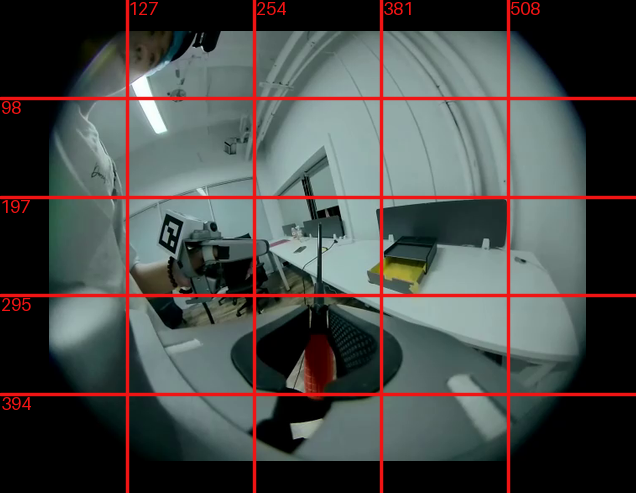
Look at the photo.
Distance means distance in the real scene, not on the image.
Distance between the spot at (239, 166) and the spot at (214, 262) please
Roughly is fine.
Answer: Just about 348 centimeters.
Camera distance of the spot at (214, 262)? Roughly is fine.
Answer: Looks like 17 centimeters.
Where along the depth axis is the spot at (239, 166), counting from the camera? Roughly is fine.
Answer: Looks like 250 centimeters.
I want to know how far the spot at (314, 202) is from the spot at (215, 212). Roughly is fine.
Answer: Roughly 225 centimeters.
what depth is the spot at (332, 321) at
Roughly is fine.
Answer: 10 centimeters.
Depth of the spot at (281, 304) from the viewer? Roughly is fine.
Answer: Its depth is about 165 centimeters.
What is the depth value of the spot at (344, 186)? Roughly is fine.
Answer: Roughly 117 centimeters.
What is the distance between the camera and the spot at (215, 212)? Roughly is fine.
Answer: Around 232 centimeters.
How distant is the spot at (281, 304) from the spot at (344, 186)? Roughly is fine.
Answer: 170 centimeters or so.
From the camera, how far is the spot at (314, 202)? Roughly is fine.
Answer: Maybe 197 centimeters.
